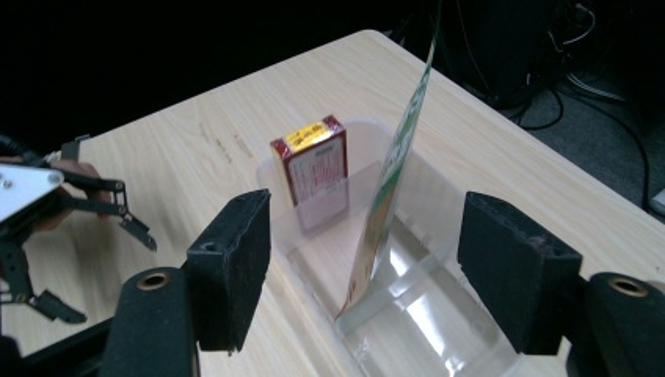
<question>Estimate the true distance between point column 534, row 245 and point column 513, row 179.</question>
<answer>approximately 36.6 cm</answer>
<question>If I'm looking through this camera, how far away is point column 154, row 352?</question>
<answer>approximately 4.8 cm</answer>
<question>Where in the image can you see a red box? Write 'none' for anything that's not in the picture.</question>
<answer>column 312, row 170</answer>
